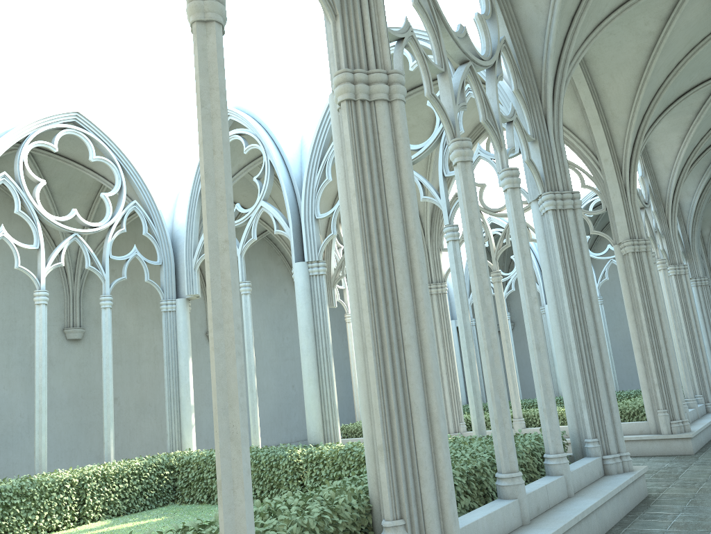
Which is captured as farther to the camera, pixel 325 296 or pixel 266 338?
pixel 266 338

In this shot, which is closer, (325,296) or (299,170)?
(325,296)

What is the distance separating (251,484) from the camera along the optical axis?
10.1 feet

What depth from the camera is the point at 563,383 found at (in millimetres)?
8241

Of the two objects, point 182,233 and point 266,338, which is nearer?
point 182,233

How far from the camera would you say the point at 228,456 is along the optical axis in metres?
3.07

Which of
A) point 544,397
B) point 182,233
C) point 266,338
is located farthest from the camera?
point 266,338

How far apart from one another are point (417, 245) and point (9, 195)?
14.0 m

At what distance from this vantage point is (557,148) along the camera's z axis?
28.5 ft

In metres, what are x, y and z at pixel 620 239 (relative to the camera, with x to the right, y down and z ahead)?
(5.27, -0.55, 12.25)

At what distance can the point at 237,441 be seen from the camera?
3085 millimetres

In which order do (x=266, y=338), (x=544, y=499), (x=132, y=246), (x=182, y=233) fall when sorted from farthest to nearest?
(x=266, y=338) > (x=132, y=246) > (x=182, y=233) > (x=544, y=499)

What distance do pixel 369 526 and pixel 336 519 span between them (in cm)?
41

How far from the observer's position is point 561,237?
8.31 metres

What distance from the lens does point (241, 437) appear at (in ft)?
10.1

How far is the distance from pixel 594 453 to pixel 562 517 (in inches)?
92.1

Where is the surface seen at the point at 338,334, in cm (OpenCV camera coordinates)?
(-68, 269, 2470)

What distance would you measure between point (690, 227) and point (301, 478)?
15.0m

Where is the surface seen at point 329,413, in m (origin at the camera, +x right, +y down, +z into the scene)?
(-0.45, 2.50, 10.54)

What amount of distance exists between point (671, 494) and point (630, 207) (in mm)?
6239

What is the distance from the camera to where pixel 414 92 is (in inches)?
487

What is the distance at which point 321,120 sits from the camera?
36.7 feet

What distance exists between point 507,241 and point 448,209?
4781mm
